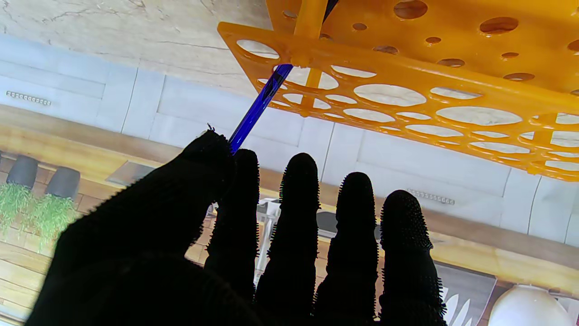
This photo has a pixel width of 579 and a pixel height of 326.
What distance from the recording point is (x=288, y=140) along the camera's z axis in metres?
0.41

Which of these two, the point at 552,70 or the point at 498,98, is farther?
the point at 552,70

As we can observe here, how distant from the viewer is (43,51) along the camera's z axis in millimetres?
415

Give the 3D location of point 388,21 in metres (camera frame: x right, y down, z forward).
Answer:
(0.052, -0.073, 0.120)

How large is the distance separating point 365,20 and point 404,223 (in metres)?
0.10

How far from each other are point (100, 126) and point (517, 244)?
70.8 centimetres

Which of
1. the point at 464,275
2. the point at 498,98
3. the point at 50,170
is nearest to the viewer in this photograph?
the point at 498,98

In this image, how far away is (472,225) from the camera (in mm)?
392

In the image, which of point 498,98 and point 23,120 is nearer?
point 498,98

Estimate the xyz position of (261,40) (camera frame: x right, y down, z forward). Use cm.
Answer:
(-0.7, -4.5, 8.5)

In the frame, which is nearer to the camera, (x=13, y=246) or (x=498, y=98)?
(x=498, y=98)

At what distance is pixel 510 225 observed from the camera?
0.39m

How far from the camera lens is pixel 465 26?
110mm

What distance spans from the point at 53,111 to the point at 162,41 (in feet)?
1.06

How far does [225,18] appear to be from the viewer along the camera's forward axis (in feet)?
0.58

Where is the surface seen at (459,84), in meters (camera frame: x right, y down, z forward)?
(0.058, -0.028, 0.080)

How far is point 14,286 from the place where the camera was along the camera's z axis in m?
0.39

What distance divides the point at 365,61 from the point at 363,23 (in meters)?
0.06

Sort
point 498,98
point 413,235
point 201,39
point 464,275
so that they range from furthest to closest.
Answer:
point 464,275
point 201,39
point 413,235
point 498,98

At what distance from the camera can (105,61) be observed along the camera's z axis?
413mm

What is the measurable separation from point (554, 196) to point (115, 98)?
742 mm

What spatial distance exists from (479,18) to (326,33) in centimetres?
7.2

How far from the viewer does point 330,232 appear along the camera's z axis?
390 mm
